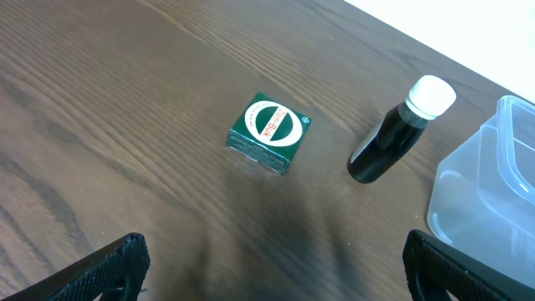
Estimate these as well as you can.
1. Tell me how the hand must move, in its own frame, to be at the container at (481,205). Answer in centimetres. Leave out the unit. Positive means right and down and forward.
[17.3, 6.4, 10.7]
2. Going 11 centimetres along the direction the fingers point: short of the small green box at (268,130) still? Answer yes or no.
yes
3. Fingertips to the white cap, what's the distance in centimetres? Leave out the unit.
17.9
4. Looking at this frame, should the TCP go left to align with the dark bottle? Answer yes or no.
no
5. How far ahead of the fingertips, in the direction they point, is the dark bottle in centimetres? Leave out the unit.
14.4
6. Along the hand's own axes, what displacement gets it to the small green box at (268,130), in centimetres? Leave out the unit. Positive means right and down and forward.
[-0.1, 2.1, 16.3]
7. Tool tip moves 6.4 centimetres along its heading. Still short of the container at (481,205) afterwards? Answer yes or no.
yes
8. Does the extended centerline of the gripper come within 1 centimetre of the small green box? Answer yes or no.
no
